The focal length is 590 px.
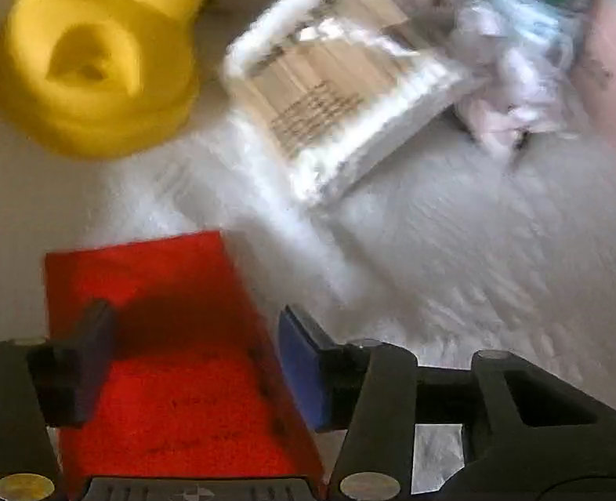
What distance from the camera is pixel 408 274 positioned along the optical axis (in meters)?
0.214

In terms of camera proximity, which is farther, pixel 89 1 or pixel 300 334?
pixel 89 1

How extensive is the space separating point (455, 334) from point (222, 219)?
0.091 m

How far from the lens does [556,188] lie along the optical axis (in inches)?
10.93

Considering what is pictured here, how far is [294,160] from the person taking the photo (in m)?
0.209

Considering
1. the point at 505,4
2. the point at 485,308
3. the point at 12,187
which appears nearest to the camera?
the point at 12,187

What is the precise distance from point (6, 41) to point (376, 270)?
15.9 cm

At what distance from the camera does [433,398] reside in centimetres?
10.0

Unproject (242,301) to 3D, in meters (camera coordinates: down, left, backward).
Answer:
(0.015, 0.020, -0.178)

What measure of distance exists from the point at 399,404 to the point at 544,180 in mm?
225

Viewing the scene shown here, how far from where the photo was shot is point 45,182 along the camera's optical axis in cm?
18.8

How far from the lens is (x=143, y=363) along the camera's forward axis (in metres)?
0.153

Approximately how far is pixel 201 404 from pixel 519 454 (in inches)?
3.79

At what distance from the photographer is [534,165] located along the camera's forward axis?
0.285m

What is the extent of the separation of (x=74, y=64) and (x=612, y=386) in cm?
24.0

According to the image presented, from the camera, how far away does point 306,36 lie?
21.0cm

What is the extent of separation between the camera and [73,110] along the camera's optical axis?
0.627 feet

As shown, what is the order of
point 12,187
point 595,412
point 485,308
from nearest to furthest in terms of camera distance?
point 595,412 < point 12,187 < point 485,308

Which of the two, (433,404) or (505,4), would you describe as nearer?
(433,404)

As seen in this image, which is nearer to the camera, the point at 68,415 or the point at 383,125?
the point at 68,415

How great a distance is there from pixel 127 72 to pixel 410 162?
12.5 cm

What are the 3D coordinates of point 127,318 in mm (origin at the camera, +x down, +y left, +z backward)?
(20, 50, -161)

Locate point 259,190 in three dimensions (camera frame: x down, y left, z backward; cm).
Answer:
(-2.2, 1.8, -21.6)
